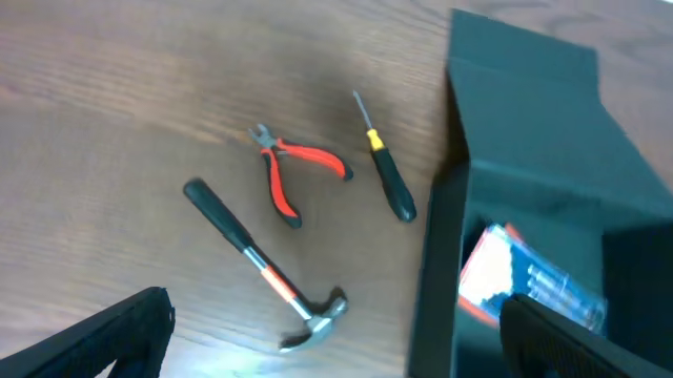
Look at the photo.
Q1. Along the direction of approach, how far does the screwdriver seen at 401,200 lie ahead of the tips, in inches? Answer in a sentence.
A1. In the gripper's forward direction, the gap from the tips to the screwdriver seen at 401,200 measures 8.6 in.

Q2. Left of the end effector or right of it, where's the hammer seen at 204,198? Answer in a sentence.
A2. Horizontally, the hammer seen at 204,198 is offset from the gripper to the left.

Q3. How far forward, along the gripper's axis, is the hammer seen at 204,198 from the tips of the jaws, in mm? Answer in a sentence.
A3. The along-axis distance from the fingertips to the hammer seen at 204,198 works out to 200 mm.

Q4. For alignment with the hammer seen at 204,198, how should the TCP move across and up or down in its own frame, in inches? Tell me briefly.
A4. The gripper should go 4.7 in left and 2.7 in down.

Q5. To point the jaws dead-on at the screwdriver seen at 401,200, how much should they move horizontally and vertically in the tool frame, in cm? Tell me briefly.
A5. Move the gripper 5.9 cm right and 8.1 cm down.

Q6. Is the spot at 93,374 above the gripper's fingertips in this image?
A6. No.

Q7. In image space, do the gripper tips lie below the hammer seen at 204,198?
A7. Yes.

